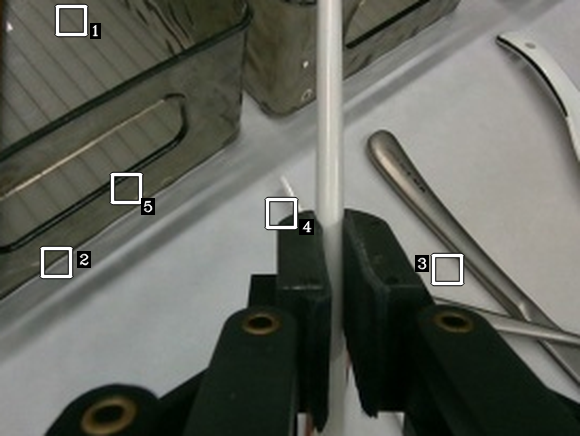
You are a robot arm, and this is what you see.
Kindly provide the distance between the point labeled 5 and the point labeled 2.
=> about 1.8 in
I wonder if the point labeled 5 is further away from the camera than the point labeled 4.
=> no
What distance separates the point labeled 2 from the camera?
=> about 7.7 in
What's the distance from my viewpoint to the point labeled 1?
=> about 9.6 in
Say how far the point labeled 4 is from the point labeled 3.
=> about 3.2 in
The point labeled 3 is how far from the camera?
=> about 8.5 in
